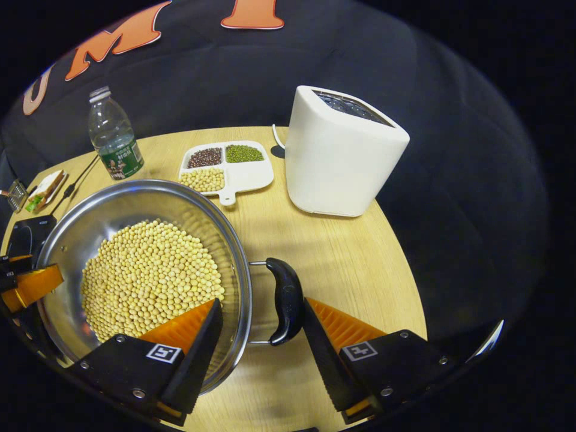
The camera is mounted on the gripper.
### which is deeper the spot at pixel (x=171, y=225) or the spot at pixel (x=138, y=191)
Answer in JSON.
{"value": "spot at pixel (x=171, y=225)"}

### which is deeper the spot at pixel (x=342, y=333) or the spot at pixel (x=263, y=306)
Answer in JSON.
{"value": "spot at pixel (x=263, y=306)"}

### which is deeper the spot at pixel (x=347, y=341) or the spot at pixel (x=182, y=367)
Answer in JSON.
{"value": "spot at pixel (x=347, y=341)"}

### Let me know the depth of the spot at pixel (x=90, y=197). Report lengths in inches. Answer in JSON.
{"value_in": 6.0}

